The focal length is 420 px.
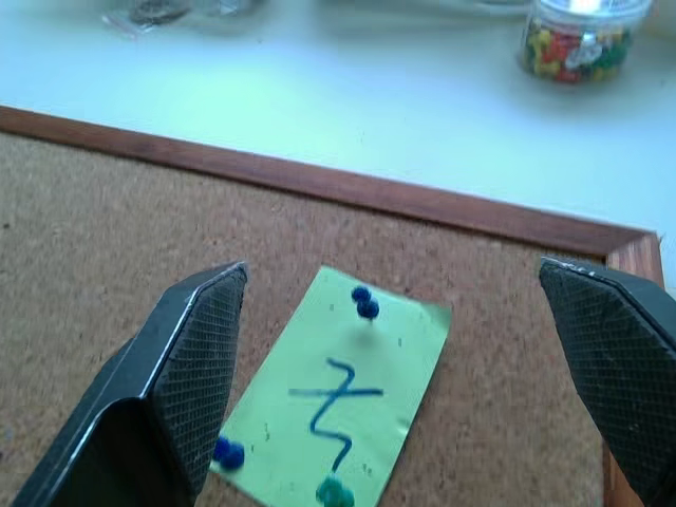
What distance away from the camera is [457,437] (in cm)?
11.7

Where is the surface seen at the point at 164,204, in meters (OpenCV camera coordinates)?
(-0.075, -0.022, 0.184)

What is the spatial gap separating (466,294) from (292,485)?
0.083 m

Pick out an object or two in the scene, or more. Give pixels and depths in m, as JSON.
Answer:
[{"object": "green note", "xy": [336, 396], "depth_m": 0.125}]

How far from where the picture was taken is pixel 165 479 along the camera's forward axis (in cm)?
6.1

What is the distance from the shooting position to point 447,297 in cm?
14.6

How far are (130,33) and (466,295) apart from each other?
31.5cm

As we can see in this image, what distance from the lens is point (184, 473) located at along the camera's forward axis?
0.064 meters

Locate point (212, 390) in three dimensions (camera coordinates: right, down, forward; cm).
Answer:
(-2.2, 2.5, 7.5)

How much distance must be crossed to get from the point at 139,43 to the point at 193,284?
0.293 metres

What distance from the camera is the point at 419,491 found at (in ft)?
0.357

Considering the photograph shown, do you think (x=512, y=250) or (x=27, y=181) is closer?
(x=512, y=250)

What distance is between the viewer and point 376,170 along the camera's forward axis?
20.4cm

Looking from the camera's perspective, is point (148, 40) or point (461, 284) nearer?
point (461, 284)

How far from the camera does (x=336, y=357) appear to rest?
0.133 m

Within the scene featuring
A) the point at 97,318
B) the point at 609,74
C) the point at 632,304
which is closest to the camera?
the point at 632,304

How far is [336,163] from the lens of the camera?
20.9cm
